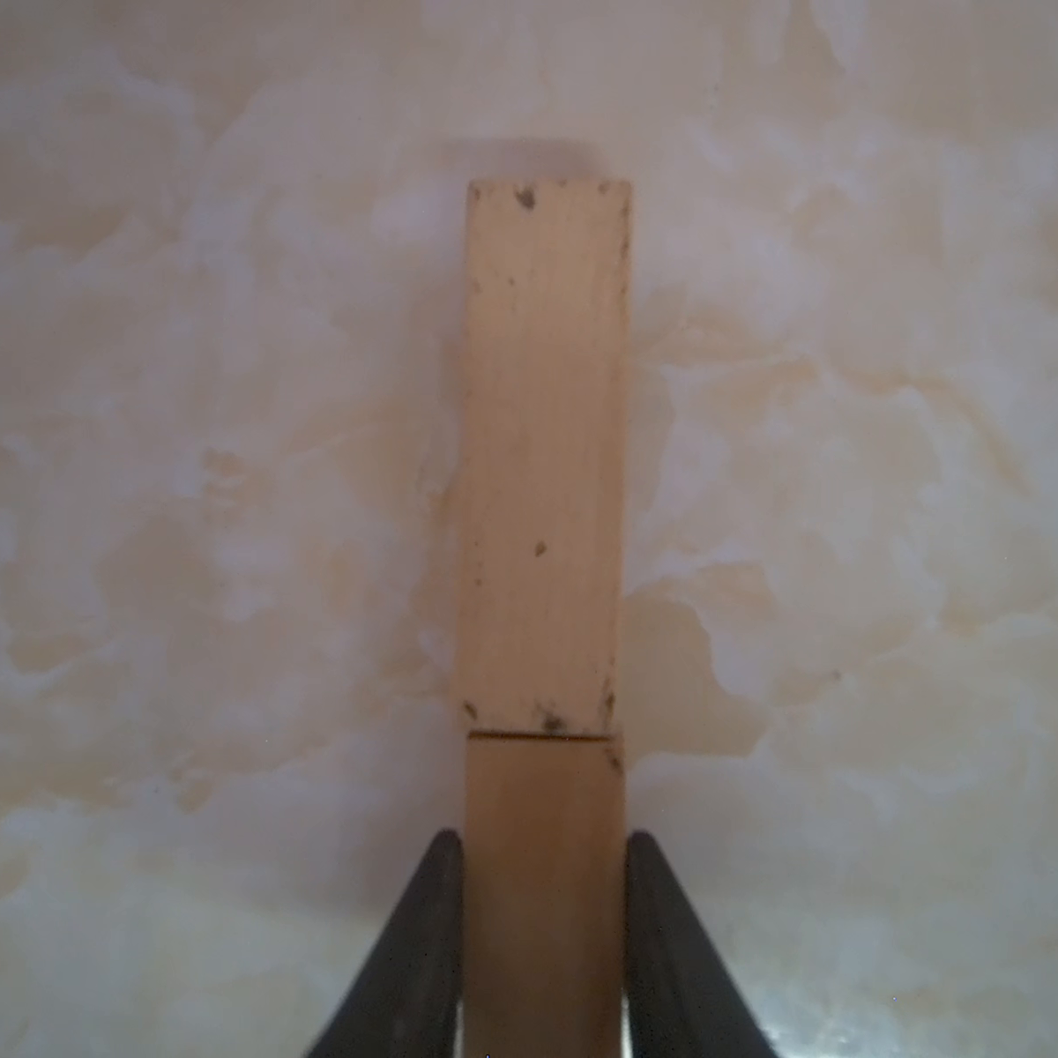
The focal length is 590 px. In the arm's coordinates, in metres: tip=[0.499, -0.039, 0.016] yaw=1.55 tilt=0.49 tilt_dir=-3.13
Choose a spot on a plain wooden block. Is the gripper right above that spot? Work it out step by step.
Plain wooden block: at (545, 871)
Spot straight below the gripper: (545, 859)
Error right in the picture: about 0.000 m
Error up in the picture: about 0.006 m, after correcting for the viewing angle (in raw pixels, the point is below the landing spot)
Picture right, in the arm's axes = (cos(yaw), sin(yaw)) = (cos(1.55), sin(1.55)) = (0.021, 1.000)
Picture up, in the arm's axes = (-sin(yaw), cos(yaw)) = (-1.000, 0.021)
Move = error right * picture right + error up * picture up = 0.000 * (0.021, 1.000) + 0.006 * (-1.000, 0.021) = (-0.006, 0.000) m
New position = tip + move = (0.499, -0.039) + (-0.006, 0.000) = (0.493, -0.039) m
Length of the move = sqrt((-0.006)^2 + 0.000^2) = 0.006 m
Lined up (within 0.02 m)? 0.006 < 0.02, so yes
